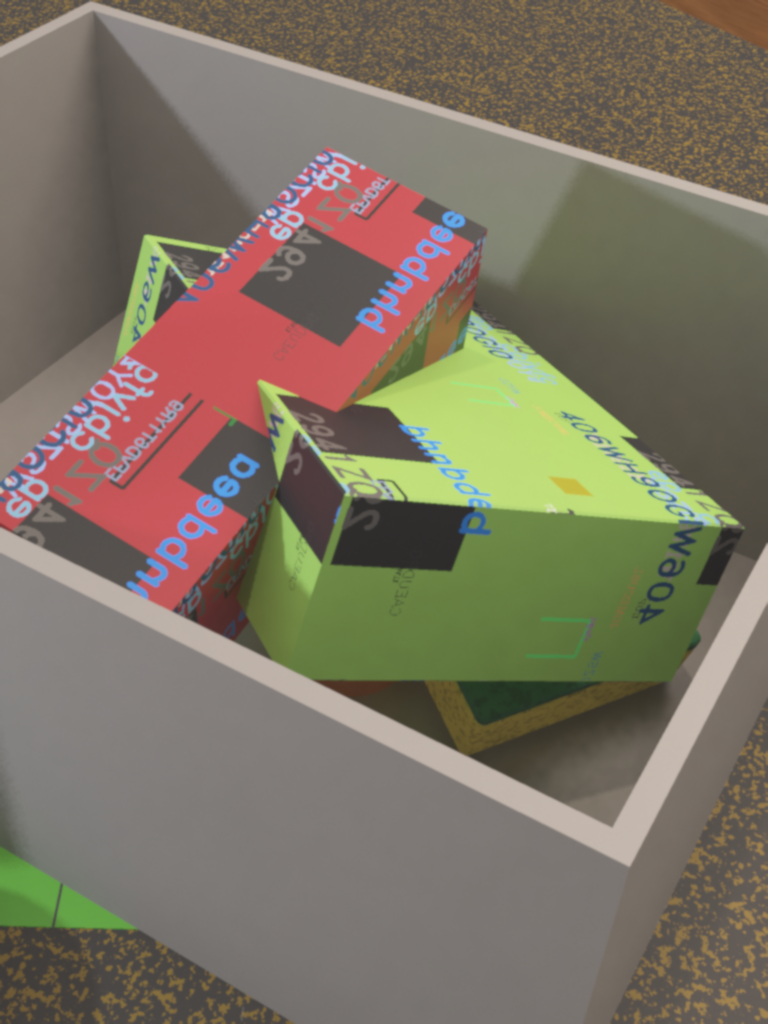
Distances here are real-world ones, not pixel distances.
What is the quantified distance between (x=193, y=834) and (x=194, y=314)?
0.165 m

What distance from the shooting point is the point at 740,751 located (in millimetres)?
529

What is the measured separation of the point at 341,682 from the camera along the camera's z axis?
1.758 feet

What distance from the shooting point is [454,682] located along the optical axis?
0.502 meters

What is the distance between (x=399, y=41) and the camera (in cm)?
101.4

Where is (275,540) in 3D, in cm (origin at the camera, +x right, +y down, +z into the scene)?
(-3.3, 0.9, 40.3)

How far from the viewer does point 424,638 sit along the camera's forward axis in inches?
16.01

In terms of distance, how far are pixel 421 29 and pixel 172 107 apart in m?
0.459

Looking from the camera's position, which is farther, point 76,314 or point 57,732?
point 76,314

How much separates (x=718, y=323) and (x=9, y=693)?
1.039ft

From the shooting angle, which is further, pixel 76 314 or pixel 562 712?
pixel 76 314

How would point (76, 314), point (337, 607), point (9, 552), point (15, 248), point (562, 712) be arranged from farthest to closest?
point (76, 314), point (15, 248), point (562, 712), point (337, 607), point (9, 552)

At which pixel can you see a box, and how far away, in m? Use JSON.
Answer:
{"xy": [465, 521], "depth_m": 0.389}

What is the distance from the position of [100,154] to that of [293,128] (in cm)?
12.0

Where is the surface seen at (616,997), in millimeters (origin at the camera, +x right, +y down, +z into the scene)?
(75, 156, 428)

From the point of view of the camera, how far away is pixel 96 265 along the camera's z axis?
0.697m

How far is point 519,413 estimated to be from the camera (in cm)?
47.2

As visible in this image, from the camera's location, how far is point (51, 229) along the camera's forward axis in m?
0.654
